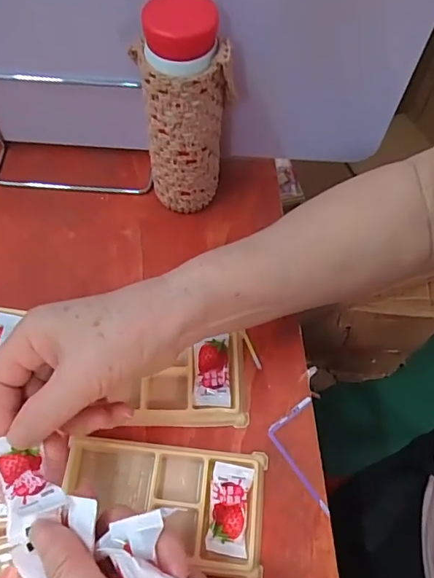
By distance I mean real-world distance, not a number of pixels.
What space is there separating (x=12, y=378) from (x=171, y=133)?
0.207 meters

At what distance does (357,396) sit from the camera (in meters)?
1.049

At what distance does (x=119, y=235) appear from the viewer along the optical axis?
0.415 m

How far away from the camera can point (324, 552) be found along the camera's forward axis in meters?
0.297

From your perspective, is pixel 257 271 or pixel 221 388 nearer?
pixel 257 271

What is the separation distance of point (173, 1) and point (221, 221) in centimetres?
17.3

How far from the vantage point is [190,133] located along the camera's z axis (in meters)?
0.357

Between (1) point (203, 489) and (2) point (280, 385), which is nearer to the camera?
(1) point (203, 489)

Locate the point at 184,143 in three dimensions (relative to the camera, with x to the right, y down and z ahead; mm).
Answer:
(-24, -108, 364)

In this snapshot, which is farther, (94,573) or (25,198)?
(25,198)

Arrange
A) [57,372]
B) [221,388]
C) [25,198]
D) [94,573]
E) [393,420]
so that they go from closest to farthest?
1. [94,573]
2. [57,372]
3. [221,388]
4. [25,198]
5. [393,420]

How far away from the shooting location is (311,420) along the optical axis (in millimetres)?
340

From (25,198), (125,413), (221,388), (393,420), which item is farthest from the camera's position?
(393,420)

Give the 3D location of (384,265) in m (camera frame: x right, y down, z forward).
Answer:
(0.114, -0.015, 0.332)

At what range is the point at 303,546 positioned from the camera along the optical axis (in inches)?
11.71

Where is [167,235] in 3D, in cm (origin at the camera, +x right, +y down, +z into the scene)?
(-4.4, -4.6, 42.3)

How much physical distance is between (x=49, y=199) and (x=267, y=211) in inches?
7.83

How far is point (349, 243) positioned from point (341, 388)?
809 millimetres

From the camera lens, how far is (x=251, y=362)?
1.183 feet

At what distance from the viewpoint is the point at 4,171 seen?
17.44 inches

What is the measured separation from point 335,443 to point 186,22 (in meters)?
0.879

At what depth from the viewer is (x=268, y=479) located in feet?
1.047

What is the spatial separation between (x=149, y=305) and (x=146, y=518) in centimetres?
11.4
